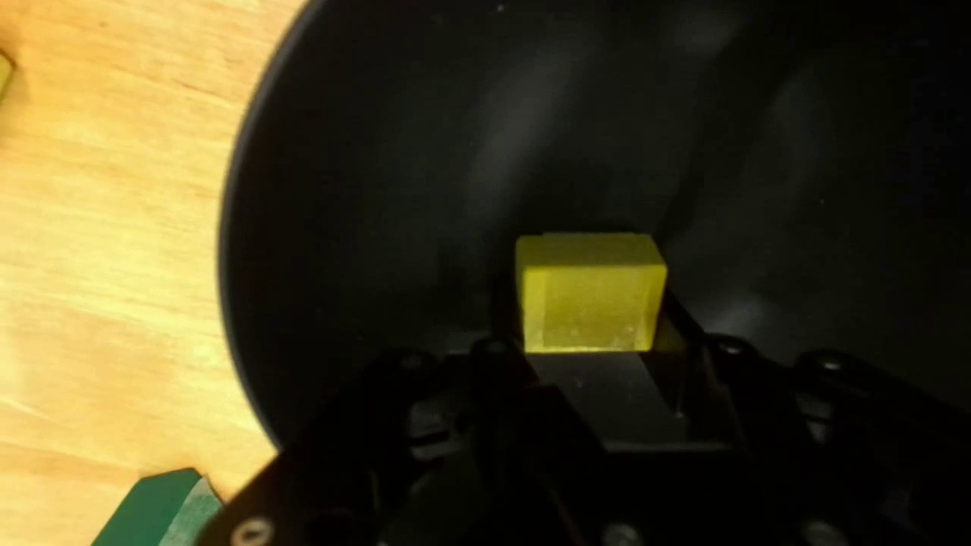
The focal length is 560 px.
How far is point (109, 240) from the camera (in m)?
0.170
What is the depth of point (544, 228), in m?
0.161
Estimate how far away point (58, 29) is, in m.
0.140
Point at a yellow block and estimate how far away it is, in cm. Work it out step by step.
Pixel: (592, 275)
Edge pixels: (519, 293), (662, 293)
Span in pixels = 662 − 519 = 143 px
Physical span ≈ 3.8 cm
Distance = focal length × physical span / span in pixels = 560 × 3.8 / 143 = 14.9 cm
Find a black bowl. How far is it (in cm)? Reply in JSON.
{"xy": [740, 127], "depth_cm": 14.5}
